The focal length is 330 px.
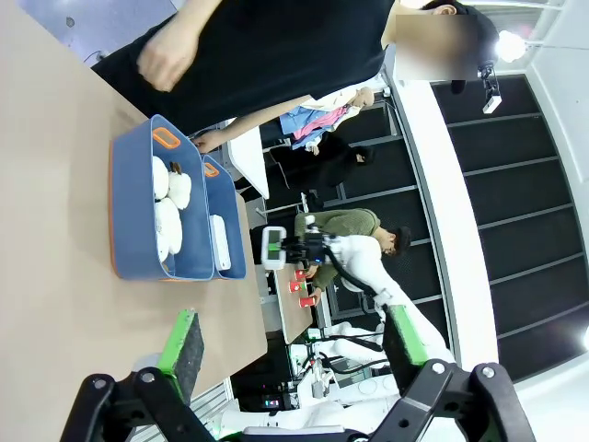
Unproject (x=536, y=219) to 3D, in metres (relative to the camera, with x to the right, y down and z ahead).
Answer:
(3.144, -0.083, 3.539)

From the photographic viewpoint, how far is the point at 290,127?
218.1cm

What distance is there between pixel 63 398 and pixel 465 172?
4.38 meters

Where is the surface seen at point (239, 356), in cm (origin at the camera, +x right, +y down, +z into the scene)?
(-15.4, 37.0, 88.9)

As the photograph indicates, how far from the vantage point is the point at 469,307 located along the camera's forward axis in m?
3.58

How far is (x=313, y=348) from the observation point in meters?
2.32

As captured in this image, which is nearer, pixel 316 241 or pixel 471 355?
pixel 316 241

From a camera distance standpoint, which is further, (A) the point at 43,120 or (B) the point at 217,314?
(B) the point at 217,314

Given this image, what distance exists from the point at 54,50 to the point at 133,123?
24.2 centimetres

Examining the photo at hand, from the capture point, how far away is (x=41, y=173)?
0.35m

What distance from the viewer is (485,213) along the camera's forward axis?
12.164 ft

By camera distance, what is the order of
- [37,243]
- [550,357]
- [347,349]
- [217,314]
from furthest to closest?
[550,357]
[347,349]
[217,314]
[37,243]

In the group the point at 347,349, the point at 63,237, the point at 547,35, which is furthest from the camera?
the point at 547,35

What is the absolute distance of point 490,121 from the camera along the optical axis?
3.81 m

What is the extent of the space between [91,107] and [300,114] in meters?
1.84

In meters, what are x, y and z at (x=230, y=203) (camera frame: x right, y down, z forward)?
(-0.168, -0.058, 0.873)

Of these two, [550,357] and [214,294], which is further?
[550,357]

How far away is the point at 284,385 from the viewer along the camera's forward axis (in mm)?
2124

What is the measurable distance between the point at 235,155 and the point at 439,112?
354.2cm

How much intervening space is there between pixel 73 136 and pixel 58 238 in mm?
160

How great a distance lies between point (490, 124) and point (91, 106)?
463.2 cm

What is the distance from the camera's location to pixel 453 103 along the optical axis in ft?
12.97

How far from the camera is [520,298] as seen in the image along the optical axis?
346.2cm
